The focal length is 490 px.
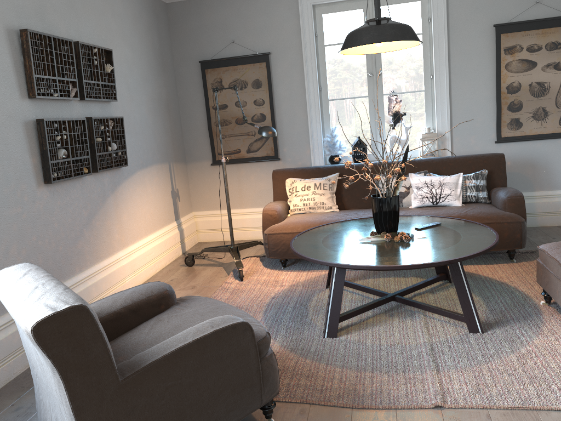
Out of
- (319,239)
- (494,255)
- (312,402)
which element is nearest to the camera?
(312,402)

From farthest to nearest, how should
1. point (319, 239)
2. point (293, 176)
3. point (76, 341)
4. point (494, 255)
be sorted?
1. point (293, 176)
2. point (494, 255)
3. point (319, 239)
4. point (76, 341)

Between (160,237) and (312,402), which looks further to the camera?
(160,237)

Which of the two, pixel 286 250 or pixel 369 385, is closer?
pixel 369 385

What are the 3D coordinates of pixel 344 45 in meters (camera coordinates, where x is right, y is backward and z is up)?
(0.38, -2.89, 0.97)

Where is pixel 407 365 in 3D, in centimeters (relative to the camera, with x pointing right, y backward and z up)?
(64, -246, -80)

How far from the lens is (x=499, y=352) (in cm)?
251

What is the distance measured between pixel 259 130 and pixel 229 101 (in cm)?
163

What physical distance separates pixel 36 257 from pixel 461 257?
8.28 ft

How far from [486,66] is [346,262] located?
316 cm

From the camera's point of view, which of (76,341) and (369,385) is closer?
(76,341)

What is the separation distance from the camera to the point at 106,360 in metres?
1.55

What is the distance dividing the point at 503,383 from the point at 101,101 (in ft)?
11.1

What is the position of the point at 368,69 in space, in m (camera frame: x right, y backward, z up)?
(0.91, -5.02, 1.42)

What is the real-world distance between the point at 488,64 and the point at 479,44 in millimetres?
217

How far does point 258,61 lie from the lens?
5.13 metres

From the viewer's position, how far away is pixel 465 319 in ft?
9.02

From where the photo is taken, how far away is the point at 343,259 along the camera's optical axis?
2740 mm

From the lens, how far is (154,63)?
15.9 ft

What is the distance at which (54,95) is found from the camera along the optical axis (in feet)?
10.6

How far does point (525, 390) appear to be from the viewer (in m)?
2.16

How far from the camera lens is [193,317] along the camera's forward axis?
87.3 inches

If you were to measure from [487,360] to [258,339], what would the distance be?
4.08 feet
